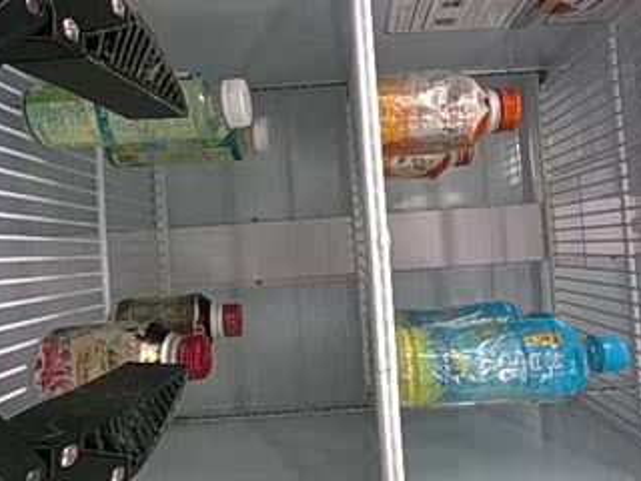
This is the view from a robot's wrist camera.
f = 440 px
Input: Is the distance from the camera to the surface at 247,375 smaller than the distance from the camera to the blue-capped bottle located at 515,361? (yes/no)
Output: no
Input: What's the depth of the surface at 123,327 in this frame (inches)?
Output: 14.6in, roughly.
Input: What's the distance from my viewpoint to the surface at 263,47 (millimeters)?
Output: I'd say 503mm.
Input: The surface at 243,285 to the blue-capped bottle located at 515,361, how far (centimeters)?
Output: That's roughly 41.2cm.
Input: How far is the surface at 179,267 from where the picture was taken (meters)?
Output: 0.645m, roughly.
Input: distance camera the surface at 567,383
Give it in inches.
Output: It's about 13.2in away.
